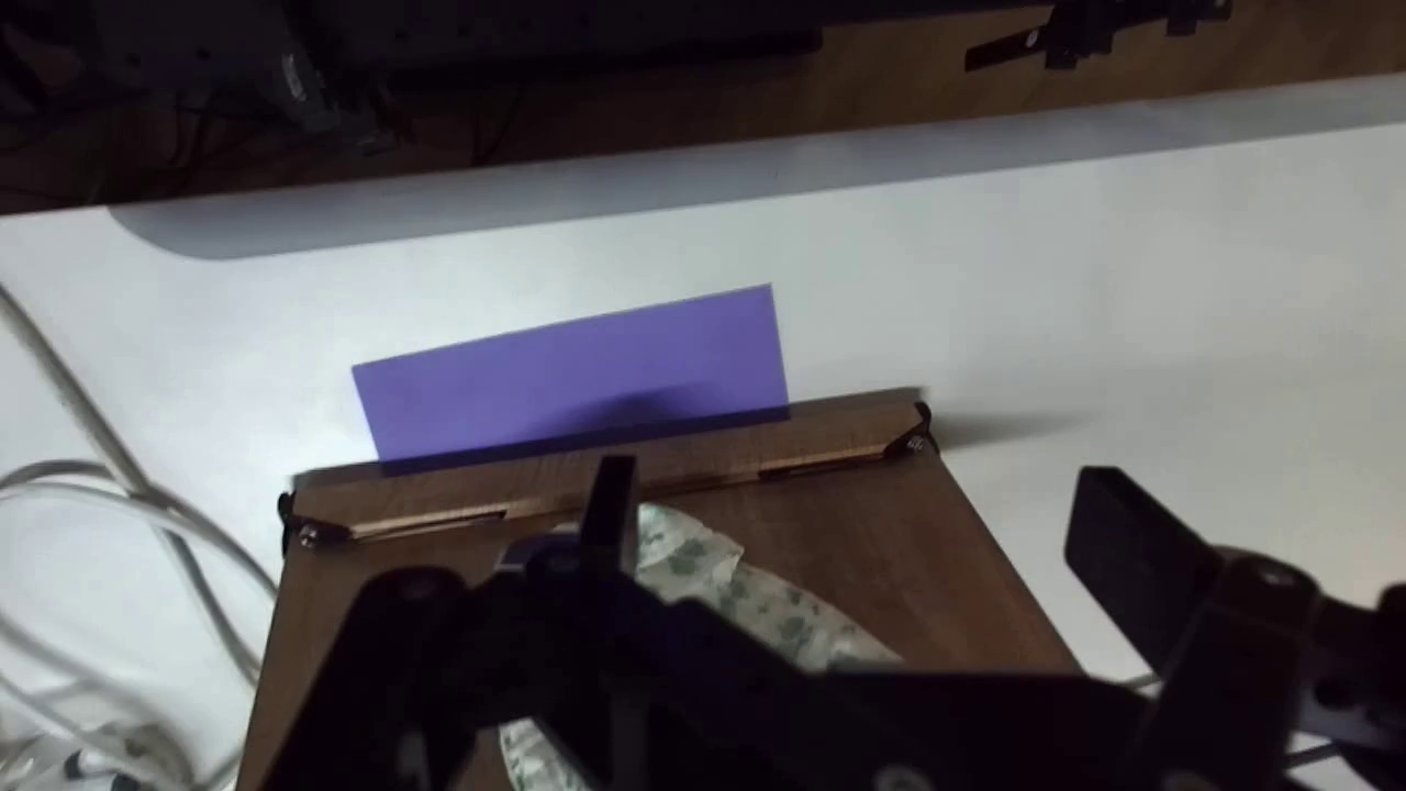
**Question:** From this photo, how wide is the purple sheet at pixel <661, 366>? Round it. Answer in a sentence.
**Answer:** That'd be about 7 cm.

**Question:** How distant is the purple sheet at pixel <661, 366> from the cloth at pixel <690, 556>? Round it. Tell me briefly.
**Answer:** About 14 cm apart.

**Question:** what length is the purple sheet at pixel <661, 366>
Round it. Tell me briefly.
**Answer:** Maybe 25 cm.

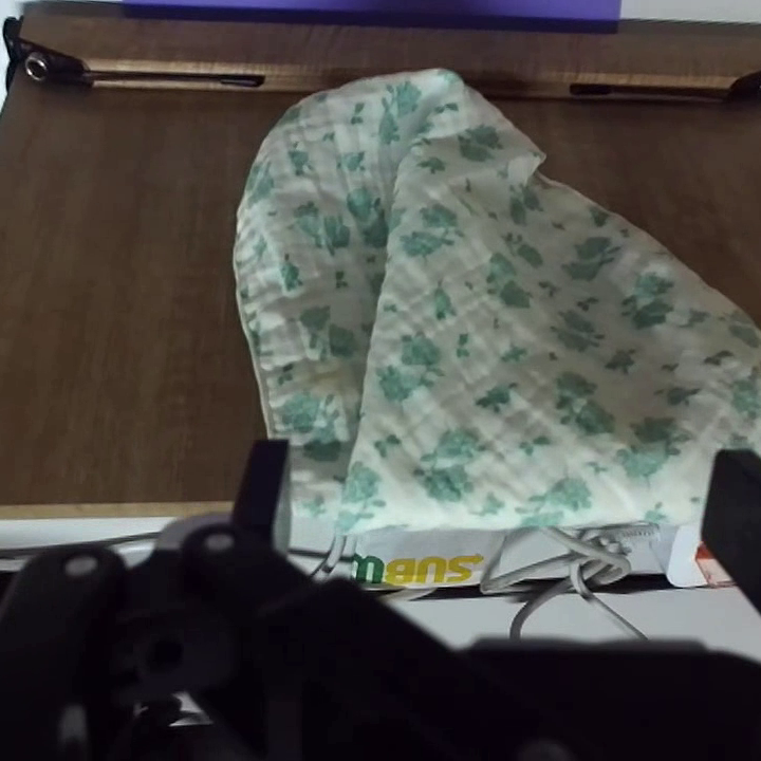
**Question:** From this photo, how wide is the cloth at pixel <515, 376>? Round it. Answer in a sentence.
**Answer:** That'd be about 18 cm.

